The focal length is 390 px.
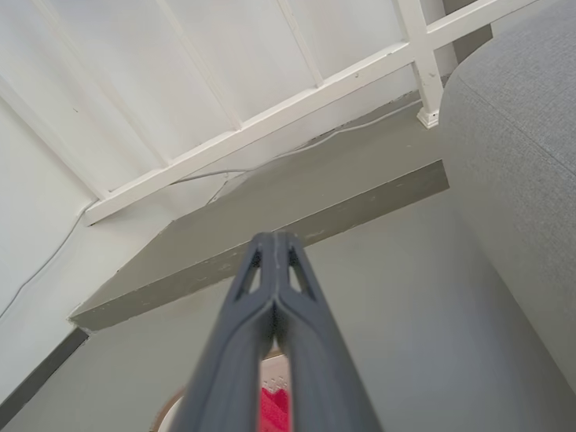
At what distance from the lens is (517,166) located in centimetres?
33.2

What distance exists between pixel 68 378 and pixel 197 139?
0.691 m

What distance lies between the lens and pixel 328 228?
2.669ft

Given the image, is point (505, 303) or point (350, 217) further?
point (350, 217)

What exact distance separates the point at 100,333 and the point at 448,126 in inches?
36.47

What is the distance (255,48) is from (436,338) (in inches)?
30.46

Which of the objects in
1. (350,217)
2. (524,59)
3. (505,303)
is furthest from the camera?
(350,217)

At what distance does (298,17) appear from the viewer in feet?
3.020

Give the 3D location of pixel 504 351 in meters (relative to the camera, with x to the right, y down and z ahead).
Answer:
(0.278, 0.175, 0.513)

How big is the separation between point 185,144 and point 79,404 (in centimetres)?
69.0

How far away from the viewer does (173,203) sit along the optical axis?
1084 mm

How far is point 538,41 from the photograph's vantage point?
0.373 m

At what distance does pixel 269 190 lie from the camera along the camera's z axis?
37.80 inches

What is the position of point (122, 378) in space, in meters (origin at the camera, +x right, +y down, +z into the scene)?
(-0.351, 0.349, 0.800)

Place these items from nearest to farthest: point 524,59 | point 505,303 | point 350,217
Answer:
point 524,59 → point 505,303 → point 350,217

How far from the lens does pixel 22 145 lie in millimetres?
815

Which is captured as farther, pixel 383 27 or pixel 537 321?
pixel 383 27

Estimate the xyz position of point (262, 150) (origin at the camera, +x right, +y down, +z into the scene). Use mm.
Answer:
(-70, -182, 1068)

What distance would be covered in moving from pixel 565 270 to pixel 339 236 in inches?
21.01

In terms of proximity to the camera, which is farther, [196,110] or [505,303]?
[196,110]

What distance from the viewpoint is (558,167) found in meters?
0.290

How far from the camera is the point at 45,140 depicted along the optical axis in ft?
2.684

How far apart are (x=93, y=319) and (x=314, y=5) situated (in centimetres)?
94.5
